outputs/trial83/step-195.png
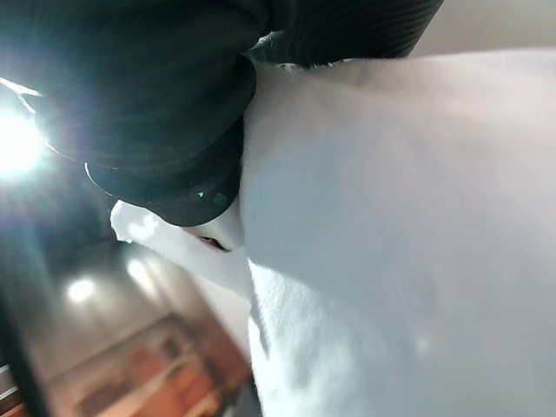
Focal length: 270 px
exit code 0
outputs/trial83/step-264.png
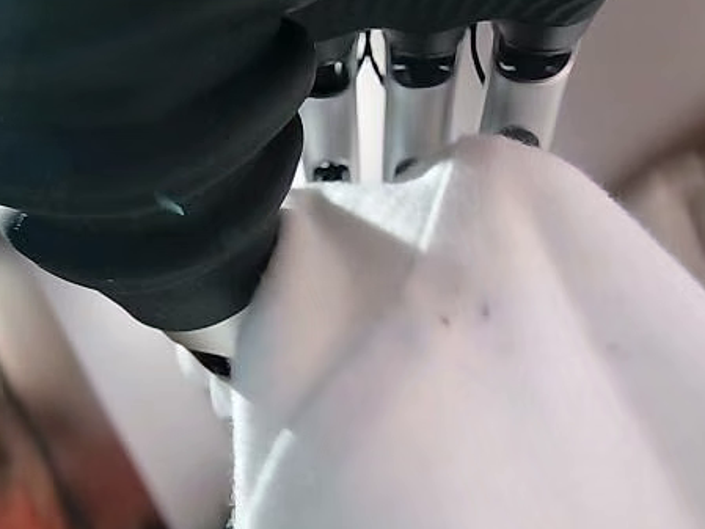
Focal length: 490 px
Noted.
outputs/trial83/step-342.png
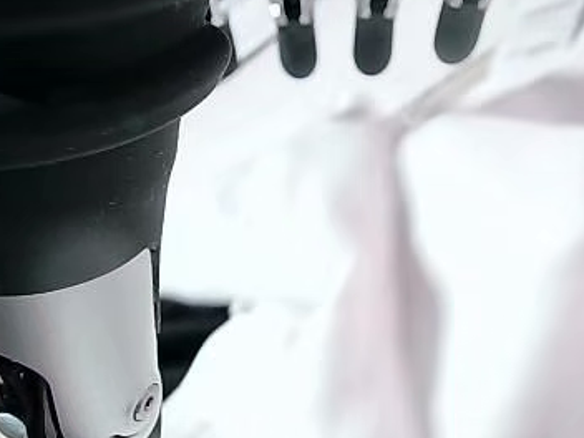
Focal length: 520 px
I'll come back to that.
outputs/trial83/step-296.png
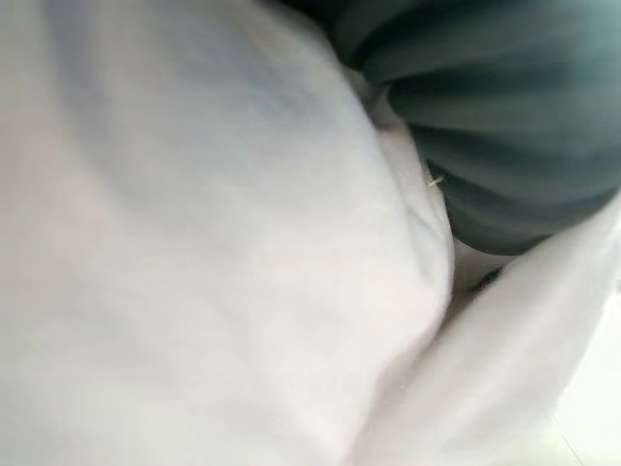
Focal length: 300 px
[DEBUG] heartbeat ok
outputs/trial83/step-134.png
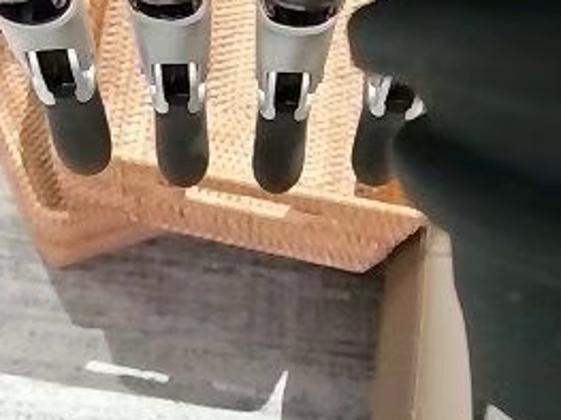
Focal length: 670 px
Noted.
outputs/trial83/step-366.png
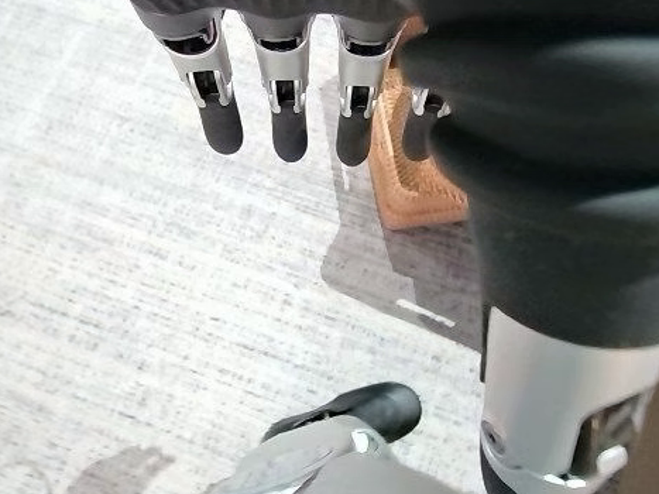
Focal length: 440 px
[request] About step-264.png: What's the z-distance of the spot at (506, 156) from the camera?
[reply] 10 cm
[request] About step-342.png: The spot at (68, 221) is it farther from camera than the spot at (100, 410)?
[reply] no
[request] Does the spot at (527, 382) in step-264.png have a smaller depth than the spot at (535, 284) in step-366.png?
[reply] no
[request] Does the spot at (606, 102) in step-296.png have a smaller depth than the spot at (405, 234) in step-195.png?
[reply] yes
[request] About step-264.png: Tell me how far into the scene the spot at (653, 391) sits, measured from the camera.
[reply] 9 cm
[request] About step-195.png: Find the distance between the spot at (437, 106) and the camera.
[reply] 8 cm
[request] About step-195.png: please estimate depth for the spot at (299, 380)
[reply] 7 cm
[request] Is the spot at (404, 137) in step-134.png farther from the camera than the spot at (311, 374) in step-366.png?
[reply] no
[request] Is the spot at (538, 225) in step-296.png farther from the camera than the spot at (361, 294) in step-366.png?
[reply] no
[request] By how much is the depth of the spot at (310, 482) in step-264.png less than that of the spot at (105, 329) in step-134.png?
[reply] 50 cm
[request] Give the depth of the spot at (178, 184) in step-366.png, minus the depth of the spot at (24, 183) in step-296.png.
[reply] 52 cm
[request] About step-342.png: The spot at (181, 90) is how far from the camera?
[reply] 6 cm
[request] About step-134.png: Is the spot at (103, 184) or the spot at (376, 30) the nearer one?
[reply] the spot at (376, 30)
